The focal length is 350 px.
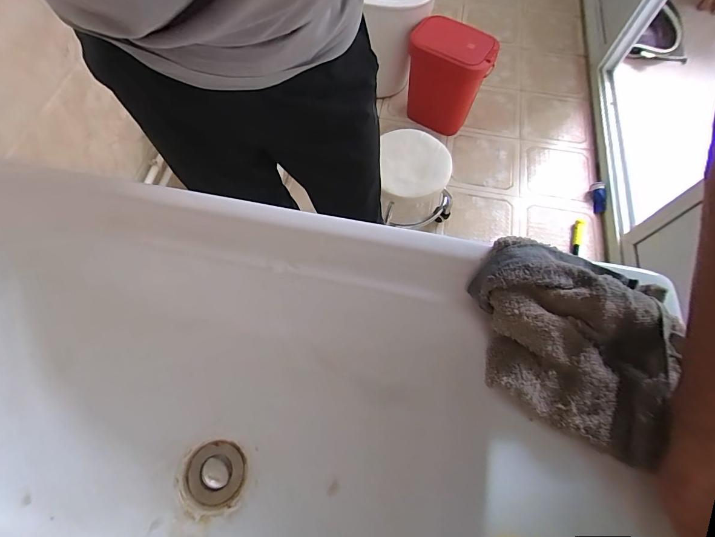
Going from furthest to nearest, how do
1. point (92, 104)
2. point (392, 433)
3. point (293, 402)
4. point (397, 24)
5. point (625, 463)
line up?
point (397, 24)
point (92, 104)
point (293, 402)
point (392, 433)
point (625, 463)

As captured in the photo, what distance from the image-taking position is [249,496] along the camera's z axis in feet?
1.21

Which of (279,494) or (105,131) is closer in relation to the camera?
(279,494)

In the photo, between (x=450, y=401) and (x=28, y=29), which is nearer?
(x=450, y=401)

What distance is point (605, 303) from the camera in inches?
10.65

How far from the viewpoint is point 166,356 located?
0.41m

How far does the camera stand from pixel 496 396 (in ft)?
0.93

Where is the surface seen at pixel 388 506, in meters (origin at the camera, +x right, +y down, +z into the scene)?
(0.030, 0.225, 0.334)

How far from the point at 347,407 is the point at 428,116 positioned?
131.9 centimetres

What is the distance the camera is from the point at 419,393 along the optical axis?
34.2cm

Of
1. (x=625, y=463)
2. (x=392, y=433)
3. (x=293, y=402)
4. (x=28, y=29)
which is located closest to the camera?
(x=625, y=463)

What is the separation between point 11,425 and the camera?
1.154 feet

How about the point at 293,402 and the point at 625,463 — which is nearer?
the point at 625,463

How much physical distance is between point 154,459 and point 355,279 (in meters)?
0.30

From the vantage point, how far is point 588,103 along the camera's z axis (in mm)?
1549

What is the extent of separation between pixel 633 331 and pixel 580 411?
2.91 inches

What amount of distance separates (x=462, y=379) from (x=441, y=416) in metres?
0.04

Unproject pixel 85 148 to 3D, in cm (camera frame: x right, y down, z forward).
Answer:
(-68.1, -30.0, 88.1)

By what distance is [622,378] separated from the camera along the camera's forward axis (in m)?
0.27

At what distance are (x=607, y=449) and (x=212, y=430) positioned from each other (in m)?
0.38

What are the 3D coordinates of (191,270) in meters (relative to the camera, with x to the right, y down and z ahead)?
(-0.193, 0.002, 0.408)

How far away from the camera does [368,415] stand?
0.37m

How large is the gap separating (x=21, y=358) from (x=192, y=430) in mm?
188
